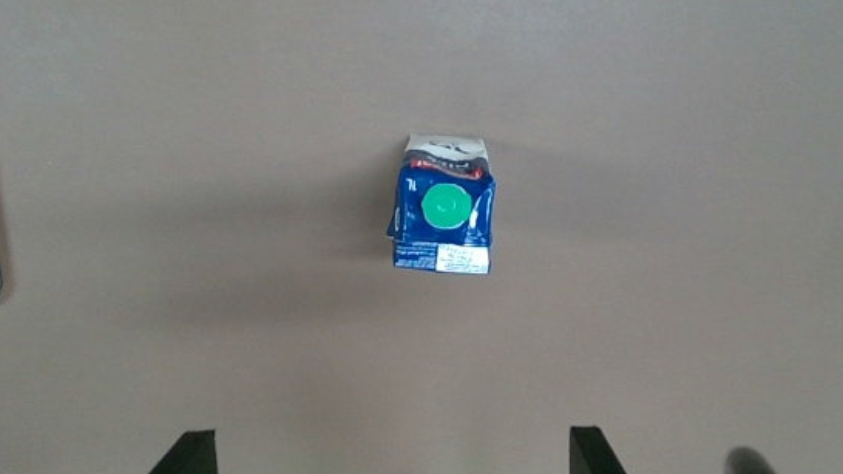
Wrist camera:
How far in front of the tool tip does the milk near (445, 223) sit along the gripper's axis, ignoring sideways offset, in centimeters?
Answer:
26.4
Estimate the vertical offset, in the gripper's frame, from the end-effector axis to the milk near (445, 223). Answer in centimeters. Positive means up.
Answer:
2.7
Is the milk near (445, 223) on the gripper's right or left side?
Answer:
right
